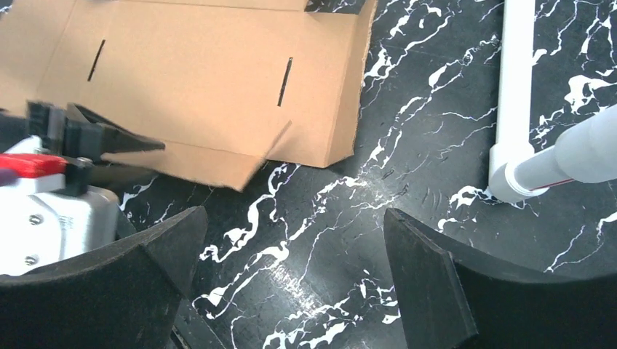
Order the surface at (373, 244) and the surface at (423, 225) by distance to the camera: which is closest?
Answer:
surface at (423, 225)
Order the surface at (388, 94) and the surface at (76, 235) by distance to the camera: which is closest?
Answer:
surface at (76, 235)
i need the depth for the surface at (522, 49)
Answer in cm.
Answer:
28.7
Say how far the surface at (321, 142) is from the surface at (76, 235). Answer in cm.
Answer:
22.8
